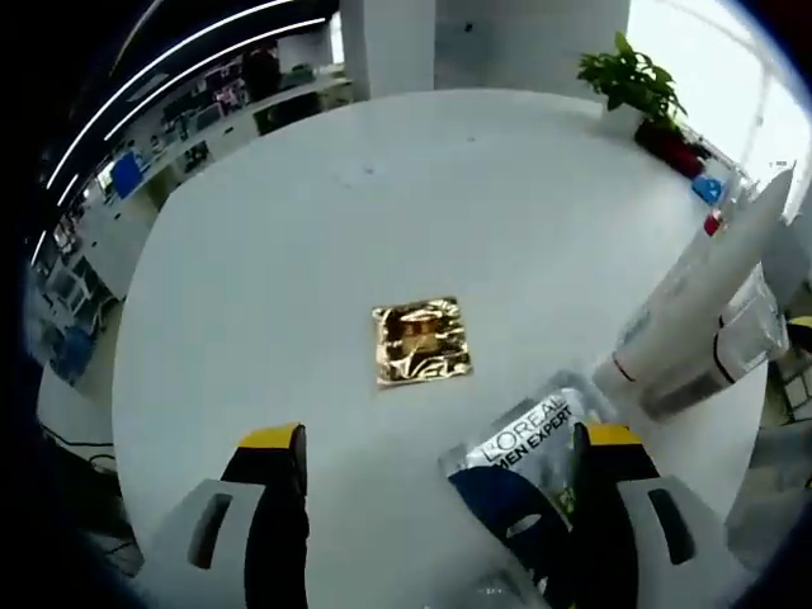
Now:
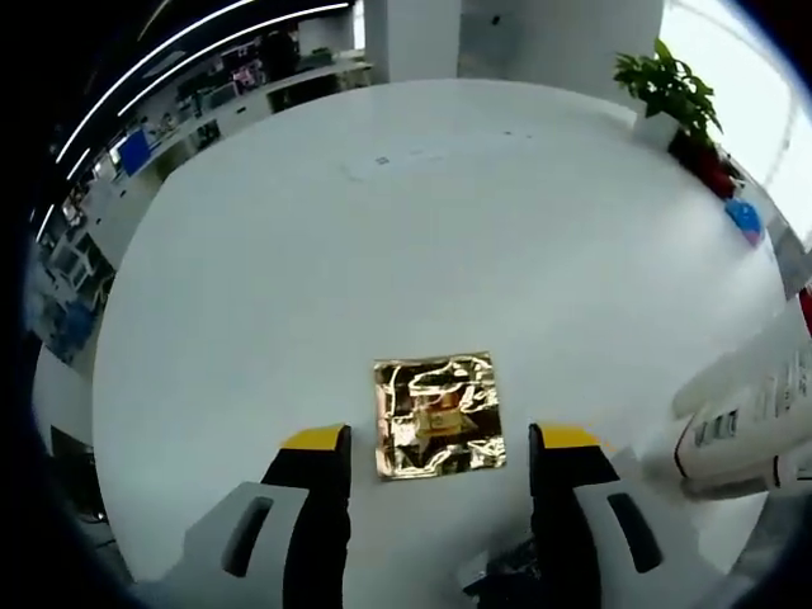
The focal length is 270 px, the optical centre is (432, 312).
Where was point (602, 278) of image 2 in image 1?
[548, 244]
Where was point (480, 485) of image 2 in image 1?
[453, 387]
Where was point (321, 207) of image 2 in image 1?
[325, 209]
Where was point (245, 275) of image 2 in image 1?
[268, 262]
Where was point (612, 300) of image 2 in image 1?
[556, 259]
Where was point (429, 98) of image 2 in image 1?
[408, 111]
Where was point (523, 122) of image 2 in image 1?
[491, 127]
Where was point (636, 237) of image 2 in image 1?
[584, 213]
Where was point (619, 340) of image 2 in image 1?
[563, 287]
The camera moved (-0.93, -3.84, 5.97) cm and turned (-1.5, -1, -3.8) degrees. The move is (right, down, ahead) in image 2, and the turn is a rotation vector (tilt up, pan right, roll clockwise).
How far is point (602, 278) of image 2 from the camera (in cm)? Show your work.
In image 1: (548, 244)
Lens distortion: too large to triangulate
Depth ~ 17.8 cm
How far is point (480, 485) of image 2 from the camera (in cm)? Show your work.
In image 1: (453, 387)
Lens distortion: too large to triangulate
Depth ~ 11.0 cm
